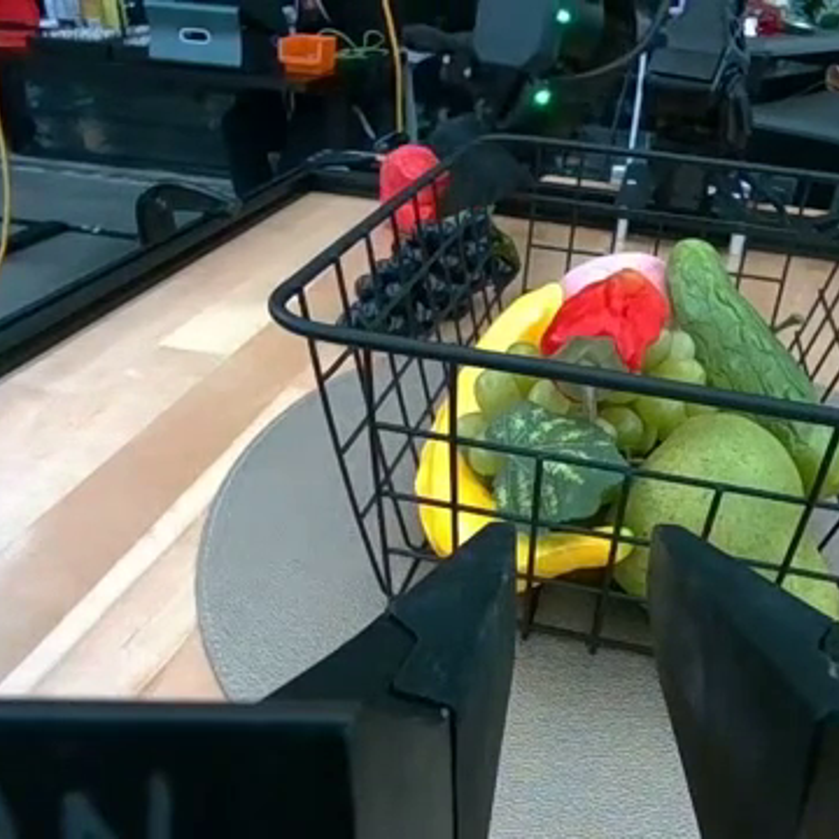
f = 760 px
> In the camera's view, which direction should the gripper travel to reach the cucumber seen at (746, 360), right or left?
right
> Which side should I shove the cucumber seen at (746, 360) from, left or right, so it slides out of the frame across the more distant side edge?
right
